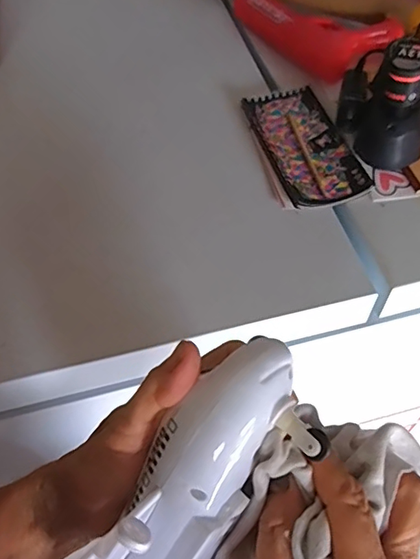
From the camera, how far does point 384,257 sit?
1.584ft

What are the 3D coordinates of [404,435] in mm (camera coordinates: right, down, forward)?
(97, 78, 248)

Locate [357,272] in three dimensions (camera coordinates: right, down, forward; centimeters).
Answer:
(13.7, -0.7, 47.3)

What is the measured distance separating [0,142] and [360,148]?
491mm

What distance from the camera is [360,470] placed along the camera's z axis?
224 millimetres

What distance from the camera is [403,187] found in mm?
526

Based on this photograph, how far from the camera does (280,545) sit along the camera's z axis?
0.685 feet

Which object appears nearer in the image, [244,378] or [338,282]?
[244,378]

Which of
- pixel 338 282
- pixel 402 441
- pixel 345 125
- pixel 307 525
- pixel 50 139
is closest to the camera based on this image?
pixel 307 525

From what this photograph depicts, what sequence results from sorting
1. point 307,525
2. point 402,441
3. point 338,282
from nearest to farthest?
point 307,525 → point 402,441 → point 338,282

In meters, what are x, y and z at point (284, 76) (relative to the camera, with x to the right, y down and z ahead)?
(0.094, -0.254, 0.656)

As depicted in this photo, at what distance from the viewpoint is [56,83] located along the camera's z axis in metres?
0.708

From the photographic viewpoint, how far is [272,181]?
53.7cm

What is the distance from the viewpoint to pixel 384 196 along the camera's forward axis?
1.706 feet

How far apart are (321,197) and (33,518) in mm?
390

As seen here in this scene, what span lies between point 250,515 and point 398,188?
1.319 ft

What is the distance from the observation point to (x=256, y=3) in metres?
0.698

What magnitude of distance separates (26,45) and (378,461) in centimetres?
70.6

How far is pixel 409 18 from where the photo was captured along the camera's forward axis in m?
0.643

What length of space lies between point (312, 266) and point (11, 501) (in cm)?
32.3

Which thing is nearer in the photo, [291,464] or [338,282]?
[291,464]

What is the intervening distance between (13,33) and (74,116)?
13.8 cm

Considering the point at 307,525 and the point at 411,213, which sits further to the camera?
the point at 411,213
